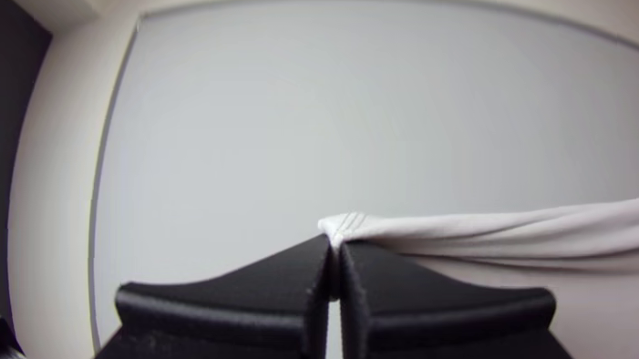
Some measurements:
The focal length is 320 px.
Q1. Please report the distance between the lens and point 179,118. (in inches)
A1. That's 27.0 in.

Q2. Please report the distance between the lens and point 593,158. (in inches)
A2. That's 20.3 in.

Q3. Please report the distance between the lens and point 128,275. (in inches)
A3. That's 25.2 in.

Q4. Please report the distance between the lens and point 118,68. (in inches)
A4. That's 29.3 in.

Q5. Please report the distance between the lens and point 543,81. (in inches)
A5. That's 22.0 in.

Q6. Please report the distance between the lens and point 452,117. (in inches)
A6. That's 23.0 in.

